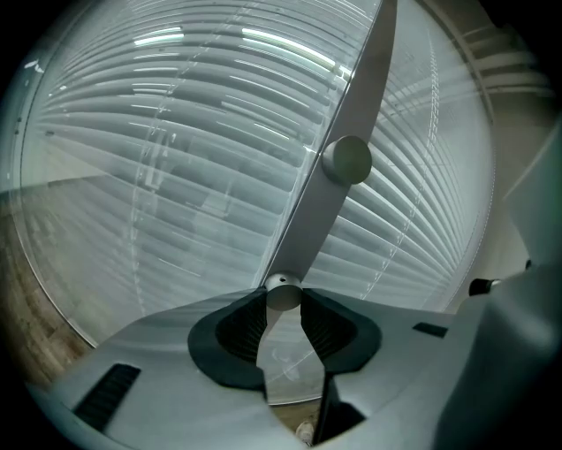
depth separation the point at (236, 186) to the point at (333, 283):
62 mm
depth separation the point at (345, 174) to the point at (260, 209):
47 mm
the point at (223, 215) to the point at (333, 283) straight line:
166 mm
